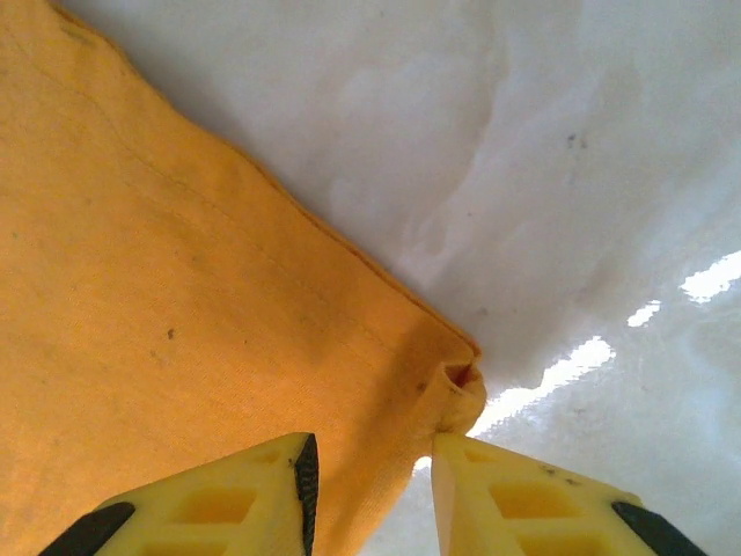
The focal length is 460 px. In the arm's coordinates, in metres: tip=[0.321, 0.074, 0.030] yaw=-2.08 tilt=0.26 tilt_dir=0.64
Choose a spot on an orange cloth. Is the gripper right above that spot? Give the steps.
Orange cloth: pixel (189, 321)
Going straight down, the gripper lands at: (391, 400)
Gap right in the picture ≈ -0.054 m
Gap up in the picture ≈ 0.015 m
Picture right, in the arm's axes = (cos(yaw), sin(yaw)) = (cos(-2.08), sin(-2.08)) = (-0.487, -0.873)
Picture up, in the arm's axes = (-sin(yaw), cos(yaw)) = (0.873, -0.487)
Move = gap right · picture right + gap up · picture up = -0.054 · (-0.487, -0.873) + 0.015 · (0.873, -0.487) = (0.039, 0.040) m
Goal = tip + move = (0.321, 0.074) + (0.039, 0.040) = (0.360, 0.114) m
Length of the move = √(0.039² + 0.040²) = 0.056 m
Lined up (within 0.02 m)? 0.056 ≥ 0.02, so no
